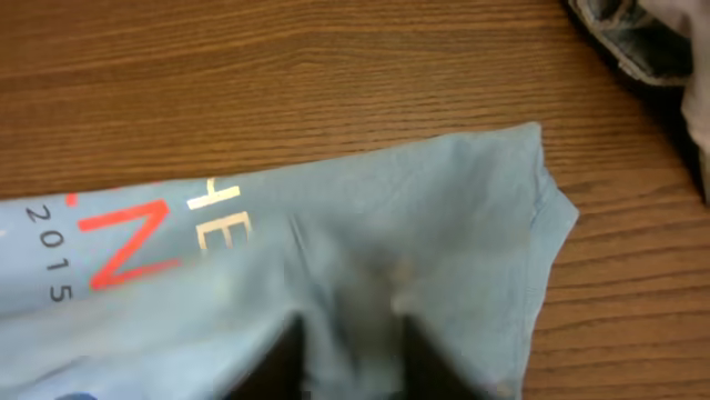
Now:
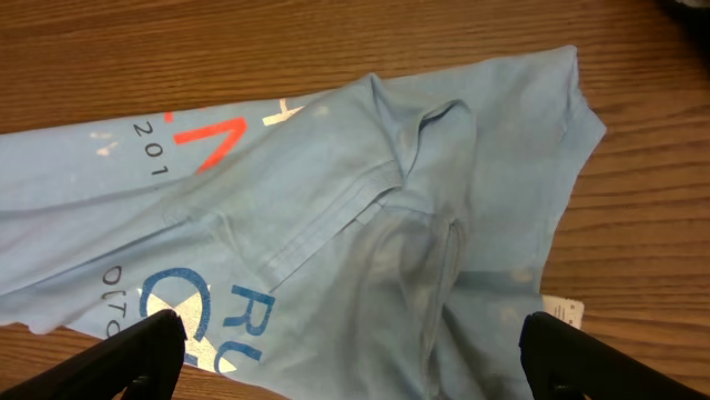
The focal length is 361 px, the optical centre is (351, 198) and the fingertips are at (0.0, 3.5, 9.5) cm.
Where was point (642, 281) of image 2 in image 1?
[637, 391]
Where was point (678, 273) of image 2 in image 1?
[675, 379]
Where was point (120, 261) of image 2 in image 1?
out of view
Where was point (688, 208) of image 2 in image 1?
[675, 299]
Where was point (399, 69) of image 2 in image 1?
[346, 143]
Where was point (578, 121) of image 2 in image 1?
[548, 204]
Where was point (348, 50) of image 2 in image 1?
[288, 122]
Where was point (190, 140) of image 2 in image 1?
[97, 227]
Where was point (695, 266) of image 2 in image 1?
[692, 369]
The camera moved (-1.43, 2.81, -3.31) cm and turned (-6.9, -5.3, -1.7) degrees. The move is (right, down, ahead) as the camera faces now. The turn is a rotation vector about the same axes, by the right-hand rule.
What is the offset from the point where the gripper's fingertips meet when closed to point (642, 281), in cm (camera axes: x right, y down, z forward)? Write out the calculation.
Same point in image 1: (637, 391)
Lens distortion: small
Corrected for the turn = (637, 391) rotated by (6.9, 5.3, 1.7) degrees = (671, 360)
Parallax in y = 360 - 281 = 79 px
Pixels from centre = 360 - 198 = 162 px
Depth = (focal length * move down - pixels from centre * move ahead) / parallax = (361 * 2.81 - 162 * (-3.31)) / 79 = (1014.41 - (-536.22)) / 79 = 1550.63 / 79 = 19.6 cm
Right of the camera: about 16.0 cm
Down from the camera: about 4.6 cm
Offset = (right, down, depth) - fingertips = (16.0, 4.6, 19.6) - (0.0, 3.5, 9.5) = (16.0, 1.1, 10.1) cm
Between the fingers? no
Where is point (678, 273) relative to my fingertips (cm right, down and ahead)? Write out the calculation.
Same point in image 1: (675, 379)
Lens distortion: small
Corrected for the turn = (675, 379) rotated by (6.9, 5.3, 1.7) degrees = (715, 351)
Parallax in y = 351 - 273 = 78 px
Pixels from centre = 351 - 198 = 153 px
Depth = (focal length * move down - pixels from centre * move ahead) / parallax = (361 * 2.81 - 153 * (-3.31)) / 78 = (1014.41 - (-506.43)) / 78 = 1520.84 / 78 = 19.5 cm
Right of the camera: about 17.9 cm
Down from the camera: about 4.1 cm
Offset = (right, down, depth) - fingertips = (17.9, 4.1, 19.5) - (0.0, 3.5, 9.5) = (17.9, 0.6, 10.0) cm
Between the fingers? no
